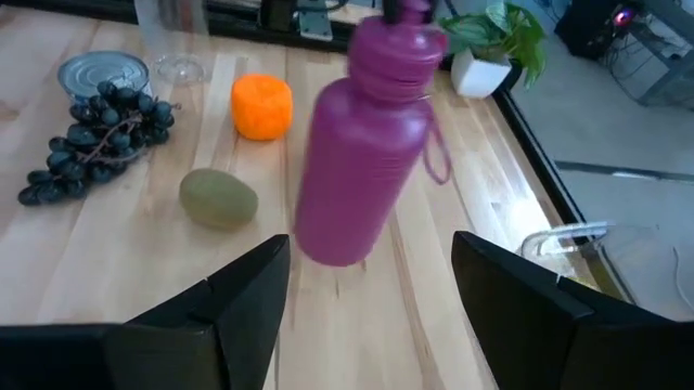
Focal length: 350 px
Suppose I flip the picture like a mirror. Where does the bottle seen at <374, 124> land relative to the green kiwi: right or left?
left

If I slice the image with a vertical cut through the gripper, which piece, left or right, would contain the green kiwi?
left

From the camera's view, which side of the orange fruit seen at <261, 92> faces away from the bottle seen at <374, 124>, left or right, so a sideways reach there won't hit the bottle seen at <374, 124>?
left

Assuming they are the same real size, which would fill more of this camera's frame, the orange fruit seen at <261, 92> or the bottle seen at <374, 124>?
the bottle

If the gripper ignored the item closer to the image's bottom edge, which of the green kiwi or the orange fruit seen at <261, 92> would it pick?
the orange fruit

